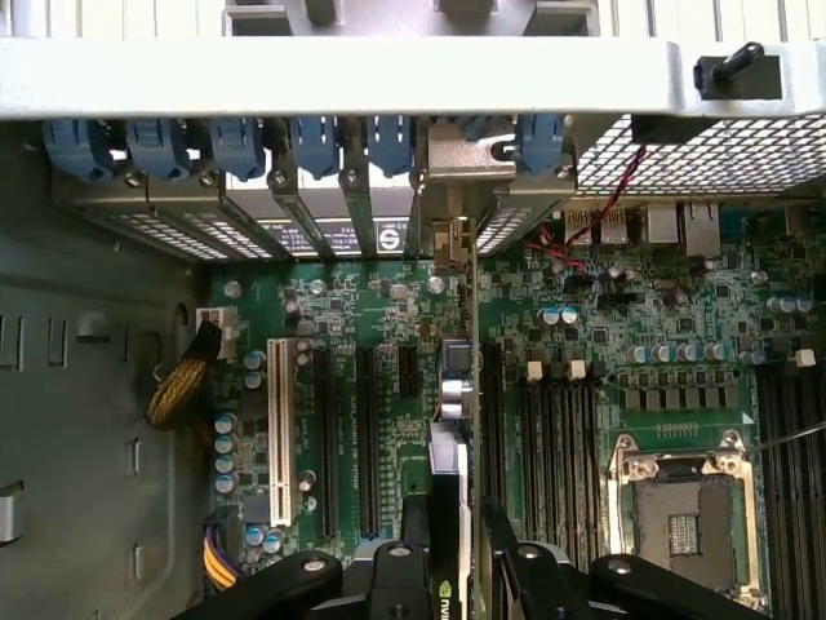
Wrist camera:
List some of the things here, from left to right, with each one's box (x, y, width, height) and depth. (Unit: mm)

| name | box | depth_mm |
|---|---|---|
| blue plastic clip | [43, 119, 72, 63] | 128 |
| blue plastic clip | [126, 119, 65, 62] | 129 |
| blue plastic clip | [210, 118, 56, 63] | 130 |
| green motherboard | [212, 239, 614, 369] | 256 |
| white PCI slot | [266, 338, 32, 189] | 237 |
| blue plastic clip | [290, 116, 49, 64] | 130 |
| black PCIe slot | [314, 349, 24, 190] | 248 |
| black RAM slot | [356, 349, 23, 186] | 248 |
| blue plastic clip | [368, 115, 45, 63] | 134 |
| black RAM slot | [398, 345, 21, 54] | 248 |
| blue plastic clip | [458, 116, 36, 26] | 136 |
| black RAM slot | [481, 344, 26, 161] | 251 |
| blue plastic clip | [515, 114, 49, 60] | 135 |
| black PCIe slot | [520, 380, 19, 160] | 253 |
| black RAM slot | [758, 366, 68, 251] | 257 |

